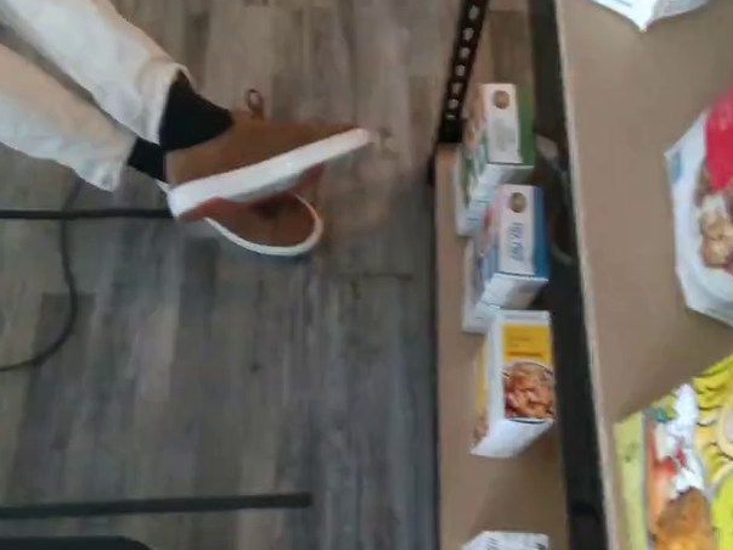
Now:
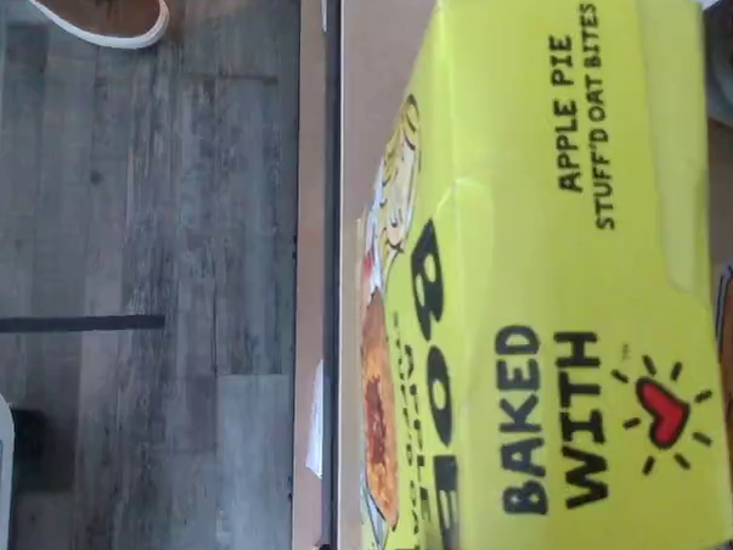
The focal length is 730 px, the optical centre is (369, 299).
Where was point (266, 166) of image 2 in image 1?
[404, 353]
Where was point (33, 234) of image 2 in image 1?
[200, 418]
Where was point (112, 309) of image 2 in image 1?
[266, 487]
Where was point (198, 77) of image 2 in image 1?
[345, 277]
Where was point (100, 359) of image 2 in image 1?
[255, 537]
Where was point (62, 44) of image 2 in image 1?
[230, 255]
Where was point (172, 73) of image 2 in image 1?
[322, 275]
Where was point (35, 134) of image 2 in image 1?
[206, 330]
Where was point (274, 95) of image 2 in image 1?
[409, 291]
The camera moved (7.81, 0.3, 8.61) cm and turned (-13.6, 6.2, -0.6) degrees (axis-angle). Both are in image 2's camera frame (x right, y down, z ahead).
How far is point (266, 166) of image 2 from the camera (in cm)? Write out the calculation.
In image 1: (404, 353)
Lens distortion: small
With the camera's turn undone = (404, 353) rotated by (13.6, -6.2, 0.6) degrees = (325, 178)
Disparity in x = 325 - 266 = 59 px
Pixels from centre = 325 - 369 = -44 px
Depth = (focal length * move right - pixels from centre * move ahead) / disparity = (730 * 7.81 - (-44) * 8.61) / 59 = (5701.3 - (-378.84)) / 59 = 6080.14 / 59 = 103.1 cm
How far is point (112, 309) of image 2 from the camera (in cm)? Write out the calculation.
In image 1: (266, 487)
Lens distortion: small
With the camera's turn undone = (266, 487) rotated by (13.6, -6.2, 0.6) degrees = (187, 310)
Disparity in x = 187 - 112 = 75 px
Pixels from centre = 187 - 369 = -182 px
Depth = (focal length * move right - pixels from centre * move ahead) / disparity = (730 * 7.81 - (-182) * 8.61) / 75 = (5701.3 - (-1567.02)) / 75 = 7268.32 / 75 = 96.9 cm
